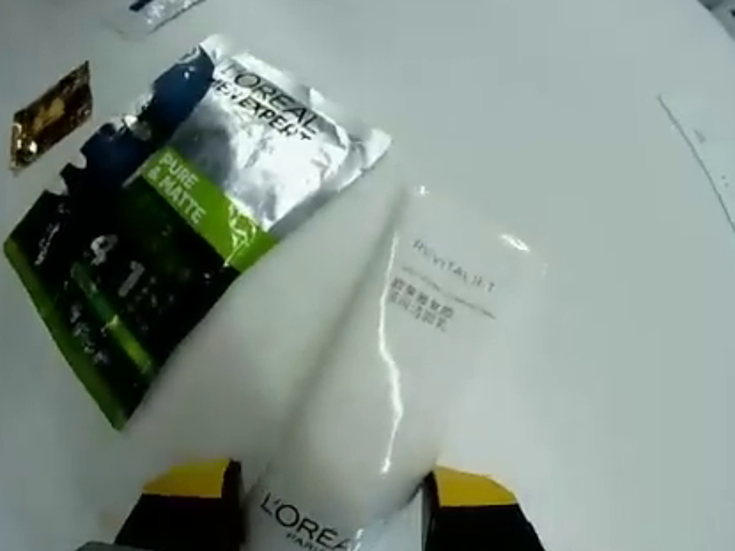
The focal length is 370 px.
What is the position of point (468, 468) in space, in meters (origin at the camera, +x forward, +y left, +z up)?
(0.122, -0.039, -0.070)

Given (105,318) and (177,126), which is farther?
(177,126)

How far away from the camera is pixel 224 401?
12.1 centimetres

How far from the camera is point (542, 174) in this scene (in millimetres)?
158

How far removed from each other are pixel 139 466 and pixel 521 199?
0.192 m

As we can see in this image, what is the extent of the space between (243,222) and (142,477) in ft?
0.355

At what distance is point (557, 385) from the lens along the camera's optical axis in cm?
13.3

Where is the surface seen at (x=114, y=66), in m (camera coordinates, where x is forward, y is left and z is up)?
(0.160, 0.147, 0.129)

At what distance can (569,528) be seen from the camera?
0.116 metres

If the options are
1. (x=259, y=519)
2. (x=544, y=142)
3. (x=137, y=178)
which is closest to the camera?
(x=259, y=519)

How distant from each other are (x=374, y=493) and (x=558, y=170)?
159 millimetres

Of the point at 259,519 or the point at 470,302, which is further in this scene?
the point at 470,302

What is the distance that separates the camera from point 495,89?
17.0cm

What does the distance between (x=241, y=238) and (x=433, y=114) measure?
0.102 meters

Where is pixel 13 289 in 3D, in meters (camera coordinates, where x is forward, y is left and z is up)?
(0.121, 0.172, -0.004)

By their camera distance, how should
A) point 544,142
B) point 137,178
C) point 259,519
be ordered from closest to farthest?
point 259,519 → point 137,178 → point 544,142

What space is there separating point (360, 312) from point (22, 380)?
0.159 m

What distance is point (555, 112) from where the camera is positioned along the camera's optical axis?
0.562ft

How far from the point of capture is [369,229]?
0.143m

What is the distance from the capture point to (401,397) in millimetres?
121

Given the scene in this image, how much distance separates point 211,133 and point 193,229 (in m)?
0.046

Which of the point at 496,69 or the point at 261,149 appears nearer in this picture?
the point at 261,149

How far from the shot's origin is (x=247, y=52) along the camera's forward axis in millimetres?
164
